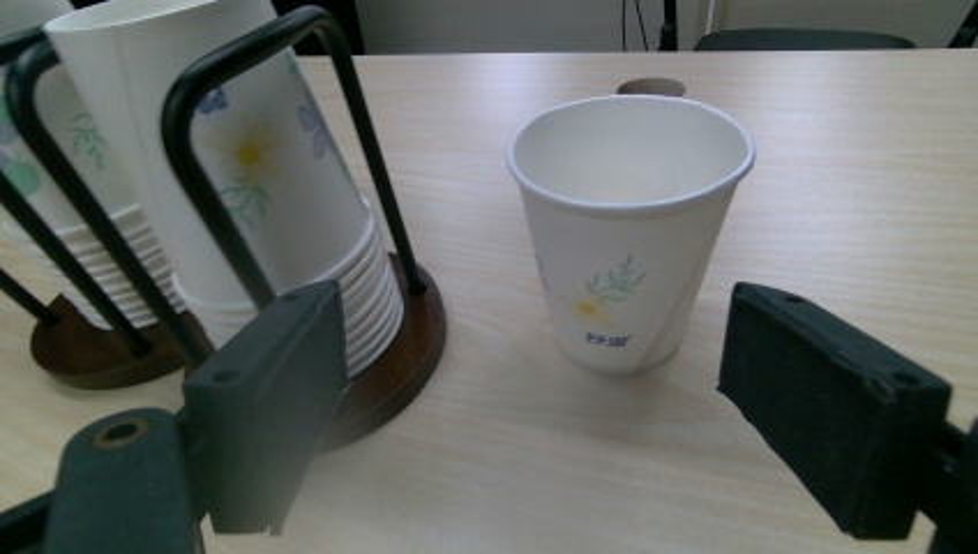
Need to know how long the single paper cup is before moving on. I need it in centimetres.
Answer:
~9.4 centimeters
How far back from the lens is the single paper cup (centimetres)?
Answer:
~13.5 centimeters
How wide does the single paper cup measure (centimetres)?
Answer:
~6.5 centimeters
